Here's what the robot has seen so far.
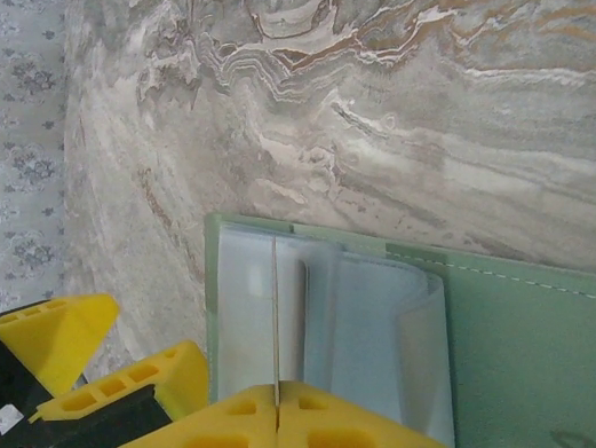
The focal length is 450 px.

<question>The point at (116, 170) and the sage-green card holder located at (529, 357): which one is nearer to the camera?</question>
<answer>The sage-green card holder located at (529, 357)</answer>
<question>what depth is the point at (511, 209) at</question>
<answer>Approx. 0.098 meters</answer>
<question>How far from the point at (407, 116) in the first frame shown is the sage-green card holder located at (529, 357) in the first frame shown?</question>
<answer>Approx. 0.065 meters</answer>
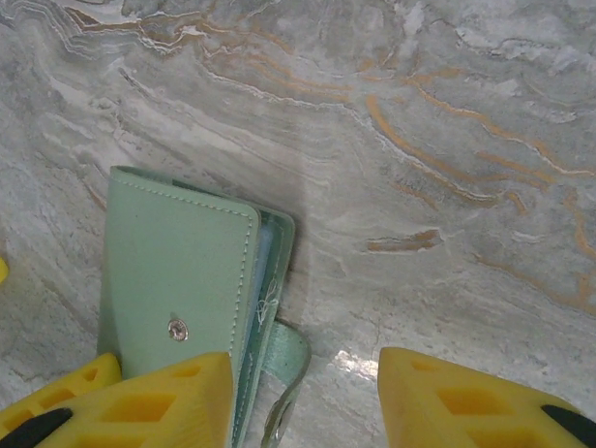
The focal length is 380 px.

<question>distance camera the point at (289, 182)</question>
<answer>Approx. 0.140 meters</answer>
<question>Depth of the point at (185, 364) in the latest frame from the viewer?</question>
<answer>Approx. 0.084 meters</answer>
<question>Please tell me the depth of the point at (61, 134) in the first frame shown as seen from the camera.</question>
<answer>Approx. 0.586 meters</answer>
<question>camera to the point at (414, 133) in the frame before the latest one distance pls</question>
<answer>Approx. 0.118 meters</answer>
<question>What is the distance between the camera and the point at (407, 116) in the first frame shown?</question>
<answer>Approx. 0.120 meters</answer>
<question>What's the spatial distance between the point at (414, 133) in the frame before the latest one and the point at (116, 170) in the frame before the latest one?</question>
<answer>Approx. 0.288 meters</answer>
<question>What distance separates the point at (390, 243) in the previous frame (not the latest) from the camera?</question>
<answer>Approx. 0.125 meters</answer>
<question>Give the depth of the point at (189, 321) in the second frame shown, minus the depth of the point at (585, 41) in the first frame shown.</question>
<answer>0.049 meters</answer>
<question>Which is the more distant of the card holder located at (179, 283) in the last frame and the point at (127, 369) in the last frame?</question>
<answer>The point at (127, 369) in the last frame</answer>
